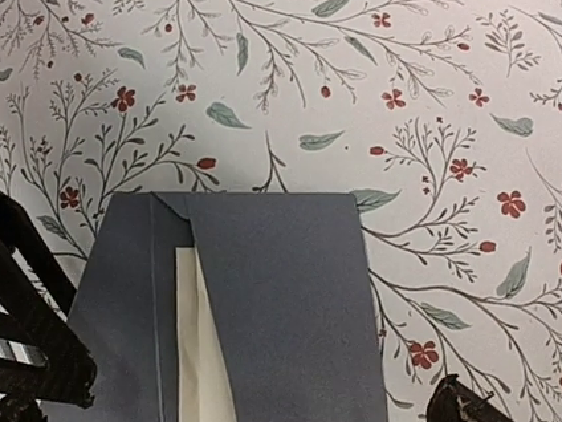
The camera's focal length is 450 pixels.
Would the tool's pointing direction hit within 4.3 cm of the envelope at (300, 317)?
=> no
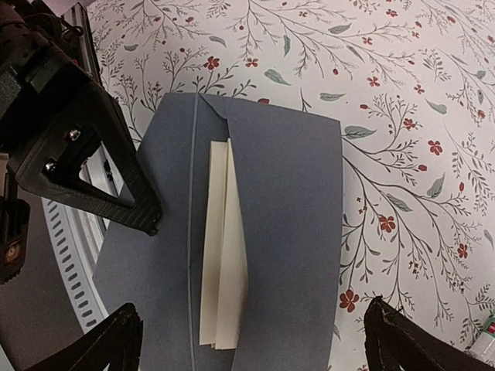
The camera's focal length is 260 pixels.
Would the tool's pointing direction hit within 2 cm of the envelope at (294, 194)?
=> no
